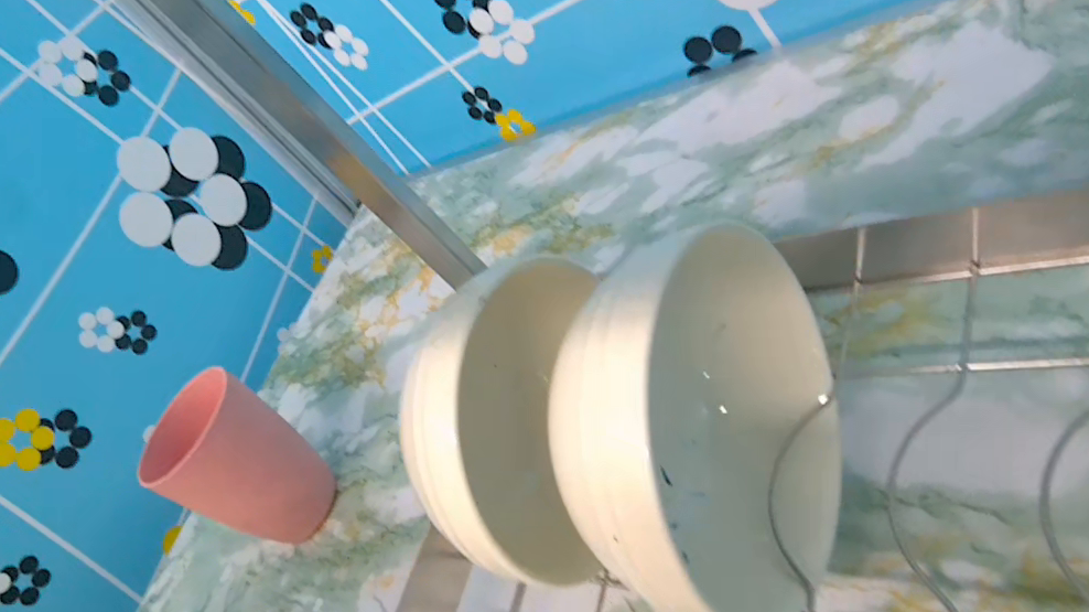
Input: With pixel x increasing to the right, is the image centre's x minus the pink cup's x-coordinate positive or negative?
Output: Positive
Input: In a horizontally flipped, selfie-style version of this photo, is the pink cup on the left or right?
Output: Right
